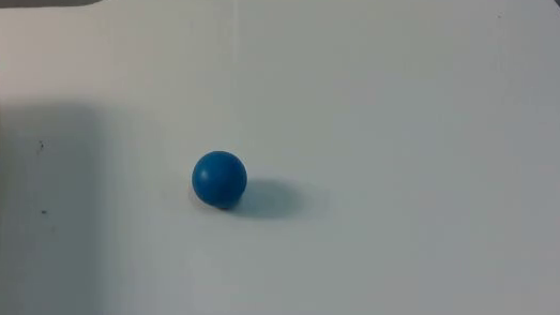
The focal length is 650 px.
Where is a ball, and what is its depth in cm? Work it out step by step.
Position in the image: (217, 177)
Endpoints: (194, 166), (244, 191)
Span in pixels = √((244 - 194)² + (191 - 166)²) = 56 px
Physical span ≈ 4.1 cm
Depth = focal length × physical span / span in pixels = 650 × 4.1 / 56 = 47.6 cm
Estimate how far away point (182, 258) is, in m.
0.464
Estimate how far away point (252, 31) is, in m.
0.642
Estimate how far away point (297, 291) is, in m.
0.447
